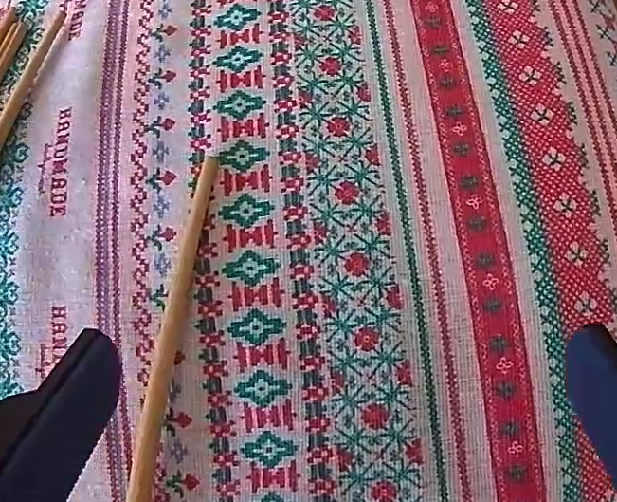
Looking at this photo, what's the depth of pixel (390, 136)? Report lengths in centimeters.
17.8 cm
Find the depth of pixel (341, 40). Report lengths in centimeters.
18.7 cm
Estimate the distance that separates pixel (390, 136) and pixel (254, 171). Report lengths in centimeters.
4.4 cm
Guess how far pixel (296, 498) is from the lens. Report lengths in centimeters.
15.4 cm
